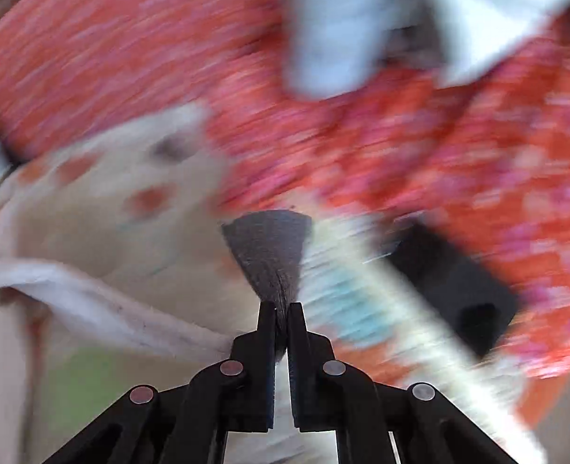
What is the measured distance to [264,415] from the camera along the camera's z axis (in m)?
0.064

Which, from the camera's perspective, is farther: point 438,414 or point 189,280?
point 189,280

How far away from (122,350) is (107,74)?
470mm

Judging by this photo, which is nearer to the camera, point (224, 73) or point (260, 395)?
point (260, 395)

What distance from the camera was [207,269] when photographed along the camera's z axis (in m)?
0.293

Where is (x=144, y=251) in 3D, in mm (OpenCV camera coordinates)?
(-157, 22, 297)

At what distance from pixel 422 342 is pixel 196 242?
0.859 ft

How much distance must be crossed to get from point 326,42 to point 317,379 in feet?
0.938

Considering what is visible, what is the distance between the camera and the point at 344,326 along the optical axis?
255mm

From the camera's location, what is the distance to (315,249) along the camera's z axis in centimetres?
31.1

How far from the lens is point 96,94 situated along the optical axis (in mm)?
410

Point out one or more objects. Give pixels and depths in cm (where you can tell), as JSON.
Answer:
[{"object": "grey garment", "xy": [352, 13], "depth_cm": 21.5}, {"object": "pink sleeve", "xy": [102, 306]}]

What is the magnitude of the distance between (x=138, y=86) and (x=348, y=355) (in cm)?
55.3

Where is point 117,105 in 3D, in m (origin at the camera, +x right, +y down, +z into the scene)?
(-0.320, -0.245, 0.451)

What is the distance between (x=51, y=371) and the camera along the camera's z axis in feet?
0.601

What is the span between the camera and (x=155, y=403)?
61mm

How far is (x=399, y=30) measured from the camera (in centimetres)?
22.9

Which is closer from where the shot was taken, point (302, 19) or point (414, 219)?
point (302, 19)
